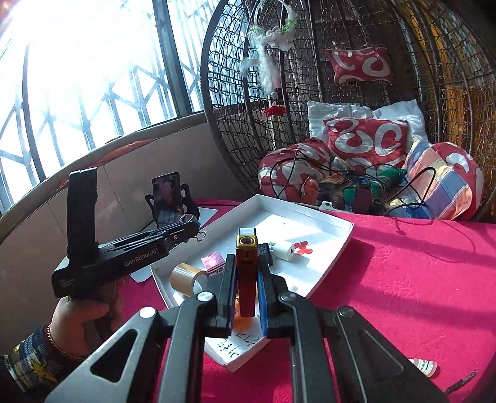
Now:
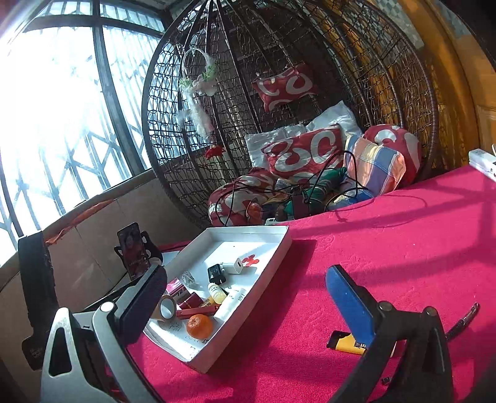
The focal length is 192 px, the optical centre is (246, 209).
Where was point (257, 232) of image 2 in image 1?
[314, 217]
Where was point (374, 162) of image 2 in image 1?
[441, 182]
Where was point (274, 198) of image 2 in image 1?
[330, 178]
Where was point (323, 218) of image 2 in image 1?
[383, 222]
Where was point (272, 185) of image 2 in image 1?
[329, 163]
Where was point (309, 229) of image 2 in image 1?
[367, 230]
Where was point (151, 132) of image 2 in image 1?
[209, 74]
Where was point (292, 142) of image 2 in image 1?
[357, 124]
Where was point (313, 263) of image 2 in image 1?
[368, 273]
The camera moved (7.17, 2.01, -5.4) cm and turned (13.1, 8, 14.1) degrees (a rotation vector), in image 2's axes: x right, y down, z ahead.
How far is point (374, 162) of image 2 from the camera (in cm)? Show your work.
In image 1: (441, 182)
Lens distortion: too large to triangulate
Estimated depth ≈ 41.1 cm
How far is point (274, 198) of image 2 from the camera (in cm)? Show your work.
In image 1: (330, 178)
Lens distortion: too large to triangulate
Estimated depth ≈ 64.8 cm
